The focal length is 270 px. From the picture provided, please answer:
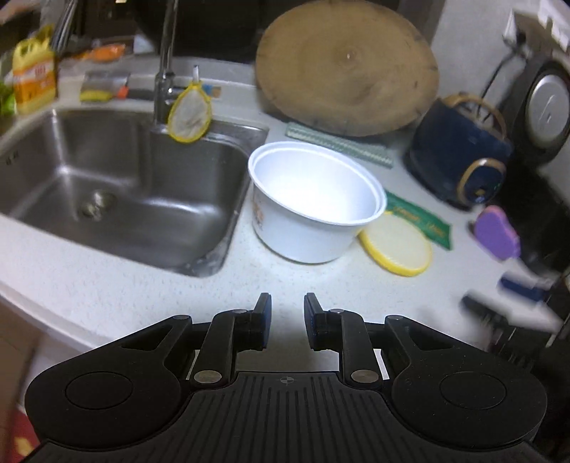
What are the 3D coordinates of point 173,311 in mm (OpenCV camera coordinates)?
(-99, 67, 213)

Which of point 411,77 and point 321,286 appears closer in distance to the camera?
point 321,286

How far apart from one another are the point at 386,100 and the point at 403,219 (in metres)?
0.29

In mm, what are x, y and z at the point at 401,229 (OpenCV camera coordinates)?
(162, -8, 350)

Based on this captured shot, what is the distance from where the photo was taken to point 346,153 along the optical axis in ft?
1.70

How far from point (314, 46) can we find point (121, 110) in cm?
47.2

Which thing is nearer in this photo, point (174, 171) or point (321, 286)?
point (321, 286)

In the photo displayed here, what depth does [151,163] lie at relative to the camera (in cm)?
54.4

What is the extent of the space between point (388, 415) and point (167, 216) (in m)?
0.61

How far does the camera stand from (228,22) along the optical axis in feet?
1.45

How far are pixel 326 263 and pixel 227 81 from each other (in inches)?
20.08

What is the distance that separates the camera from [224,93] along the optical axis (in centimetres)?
56.7

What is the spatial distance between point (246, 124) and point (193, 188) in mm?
185

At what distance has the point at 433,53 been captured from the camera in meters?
0.42

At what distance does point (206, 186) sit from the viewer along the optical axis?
0.56 metres

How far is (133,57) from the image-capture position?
503 mm

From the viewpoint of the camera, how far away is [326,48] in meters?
0.46

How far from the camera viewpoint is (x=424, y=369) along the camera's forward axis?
0.191 feet

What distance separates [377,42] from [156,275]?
0.58 meters

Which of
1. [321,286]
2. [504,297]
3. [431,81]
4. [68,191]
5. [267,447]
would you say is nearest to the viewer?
[267,447]

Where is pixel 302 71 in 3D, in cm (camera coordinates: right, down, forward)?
(3.6, -34.5, 48.7)

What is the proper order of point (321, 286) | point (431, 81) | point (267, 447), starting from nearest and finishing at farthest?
1. point (267, 447)
2. point (321, 286)
3. point (431, 81)

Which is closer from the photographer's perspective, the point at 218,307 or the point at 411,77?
the point at 218,307
